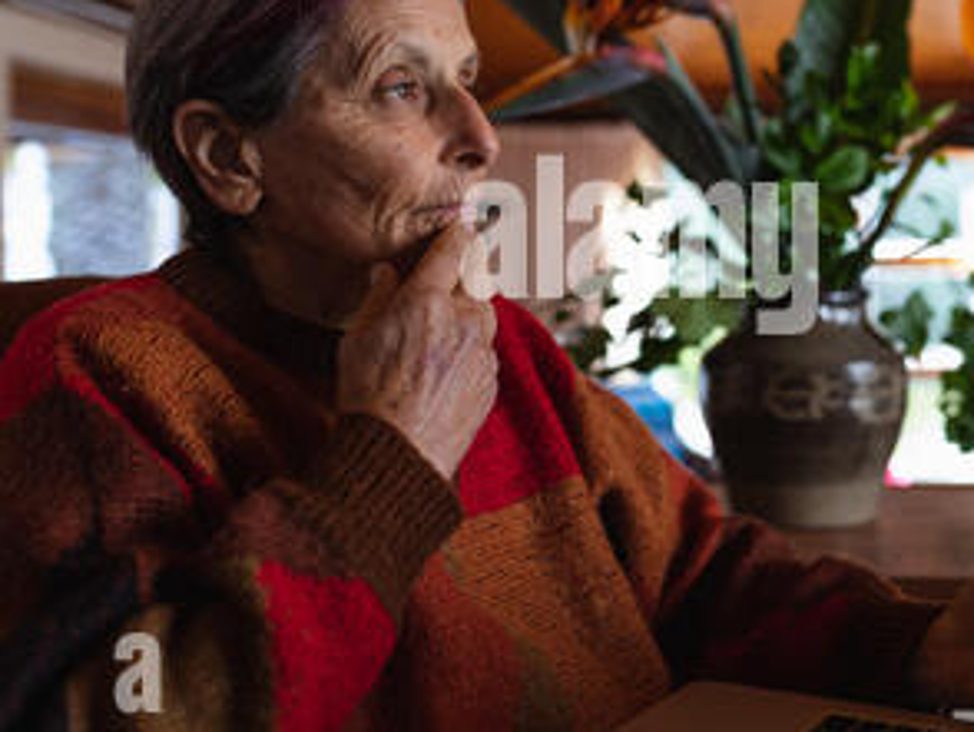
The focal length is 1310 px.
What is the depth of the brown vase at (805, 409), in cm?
133.5
